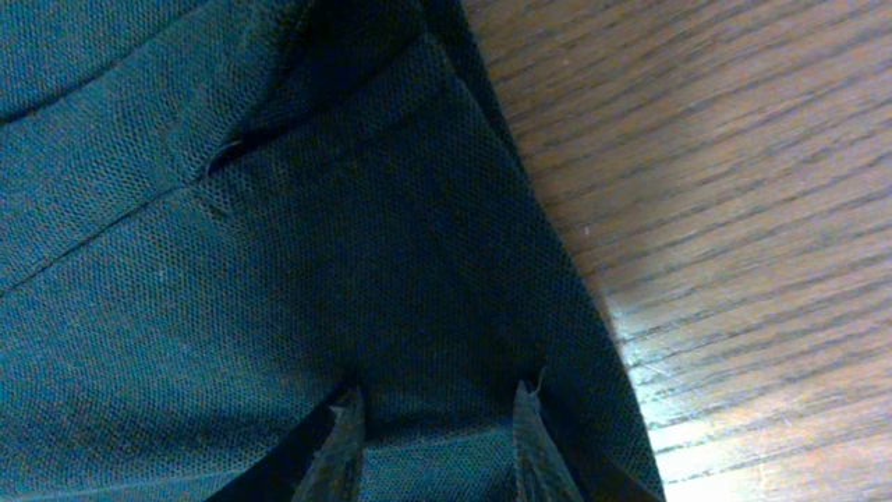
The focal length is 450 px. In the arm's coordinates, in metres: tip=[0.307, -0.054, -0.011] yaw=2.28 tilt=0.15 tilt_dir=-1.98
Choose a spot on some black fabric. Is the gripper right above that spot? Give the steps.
Black fabric: pixel (276, 236)
Spot straight below the gripper: (440, 415)
Offset right in the image: about -0.033 m
Offset up in the image: about 0.037 m
Image right, in the arm's axes = (cos(yaw), sin(yaw)) = (cos(2.28), sin(2.28)) = (-0.651, 0.759)
Image up, in the arm's axes = (-sin(yaw), cos(yaw)) = (-0.759, -0.651)
Move = offset right * image right + offset up * image up = -0.033 * (-0.651, 0.759) + 0.037 * (-0.759, -0.651) = (-0.007, -0.049) m
New position = tip + move = (0.307, -0.054) + (-0.007, -0.049) = (0.300, -0.103) m
Length of the move = sqrt((-0.007)^2 + (-0.049)^2) = 0.049 m
Lined up (within 0.02 m)? 0.049 >= 0.02, so no
